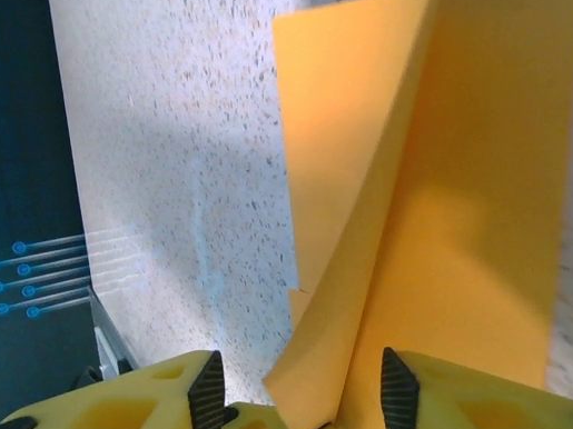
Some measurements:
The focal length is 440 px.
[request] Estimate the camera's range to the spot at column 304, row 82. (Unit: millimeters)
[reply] 157
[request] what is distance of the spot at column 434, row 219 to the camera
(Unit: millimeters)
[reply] 120
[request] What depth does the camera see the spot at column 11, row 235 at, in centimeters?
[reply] 65.6
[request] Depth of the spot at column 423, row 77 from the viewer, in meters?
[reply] 0.114
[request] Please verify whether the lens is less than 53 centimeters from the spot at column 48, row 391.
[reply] No.
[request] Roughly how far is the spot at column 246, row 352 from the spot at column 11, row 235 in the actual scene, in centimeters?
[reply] 56.9
